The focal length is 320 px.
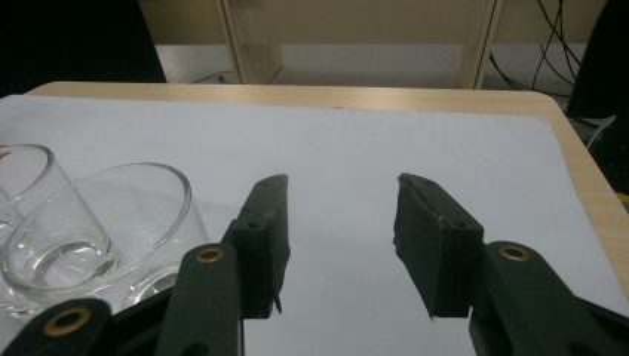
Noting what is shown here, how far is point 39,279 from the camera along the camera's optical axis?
0.134 meters

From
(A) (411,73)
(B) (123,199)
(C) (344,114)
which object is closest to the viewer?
(B) (123,199)

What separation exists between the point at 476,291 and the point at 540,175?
0.760ft

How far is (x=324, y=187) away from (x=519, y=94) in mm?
296

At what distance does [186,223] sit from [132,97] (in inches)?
17.46

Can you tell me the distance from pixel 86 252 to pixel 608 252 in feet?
1.043

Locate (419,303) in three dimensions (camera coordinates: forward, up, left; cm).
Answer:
(18.1, -7.1, -5.9)

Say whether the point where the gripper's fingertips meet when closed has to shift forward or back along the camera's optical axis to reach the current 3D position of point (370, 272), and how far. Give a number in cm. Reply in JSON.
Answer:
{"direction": "forward", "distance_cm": 8.7}

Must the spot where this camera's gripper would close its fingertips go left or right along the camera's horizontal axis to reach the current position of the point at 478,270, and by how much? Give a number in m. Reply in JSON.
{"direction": "right", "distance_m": 0.027}

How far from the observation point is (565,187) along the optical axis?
0.786 ft

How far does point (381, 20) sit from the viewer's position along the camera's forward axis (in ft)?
4.711

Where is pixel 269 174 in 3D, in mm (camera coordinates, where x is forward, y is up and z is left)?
(283, 4, 39)

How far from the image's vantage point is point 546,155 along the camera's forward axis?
27.0 cm

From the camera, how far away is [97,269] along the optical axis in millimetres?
172

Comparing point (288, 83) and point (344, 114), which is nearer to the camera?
point (344, 114)

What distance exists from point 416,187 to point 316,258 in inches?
5.29

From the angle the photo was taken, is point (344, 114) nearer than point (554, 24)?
Yes

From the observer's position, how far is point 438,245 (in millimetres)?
72

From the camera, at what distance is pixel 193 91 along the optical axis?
485 mm

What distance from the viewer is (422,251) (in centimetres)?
8.0

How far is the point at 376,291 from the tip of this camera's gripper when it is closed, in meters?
0.101

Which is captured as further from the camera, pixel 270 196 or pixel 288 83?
pixel 288 83

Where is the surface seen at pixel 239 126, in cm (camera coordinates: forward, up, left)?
(35.2, 5.6, 8.1)

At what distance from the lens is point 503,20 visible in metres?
1.323

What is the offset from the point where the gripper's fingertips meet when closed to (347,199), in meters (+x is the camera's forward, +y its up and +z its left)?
(0.138, -0.010, -0.017)

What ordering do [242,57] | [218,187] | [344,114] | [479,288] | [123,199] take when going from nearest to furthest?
[479,288]
[123,199]
[218,187]
[344,114]
[242,57]

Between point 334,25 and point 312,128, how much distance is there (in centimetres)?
134.5
